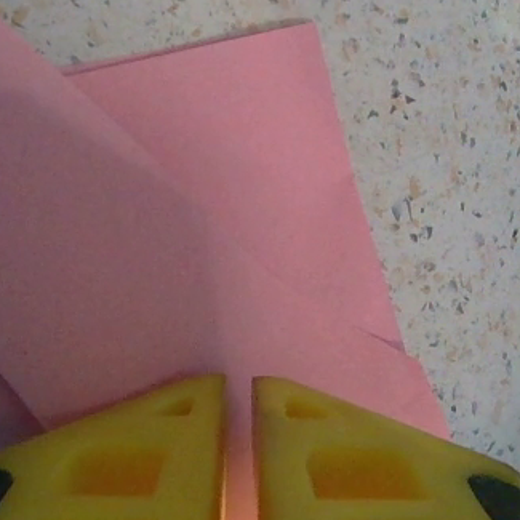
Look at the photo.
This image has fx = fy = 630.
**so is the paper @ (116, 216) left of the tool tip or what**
Yes.

